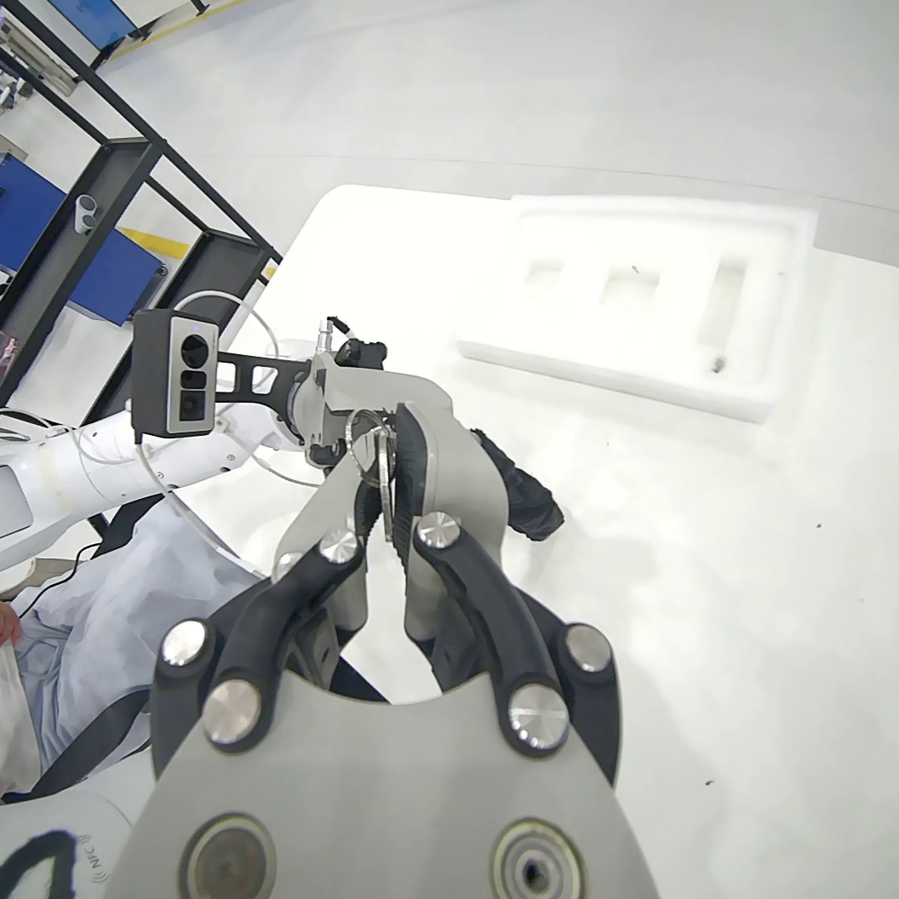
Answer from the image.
The breadth of the white foam tray is about 11.5 inches.
